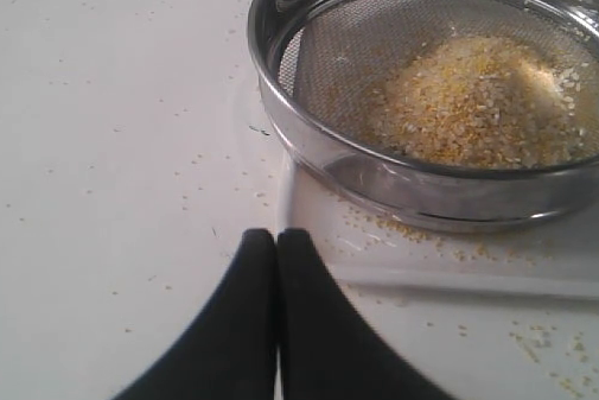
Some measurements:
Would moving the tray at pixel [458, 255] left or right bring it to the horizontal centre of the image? Left
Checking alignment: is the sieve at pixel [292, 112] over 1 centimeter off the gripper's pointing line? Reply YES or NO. YES
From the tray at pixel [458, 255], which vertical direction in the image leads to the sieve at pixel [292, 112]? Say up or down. Up
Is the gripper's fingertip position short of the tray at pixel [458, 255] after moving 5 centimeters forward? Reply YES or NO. YES
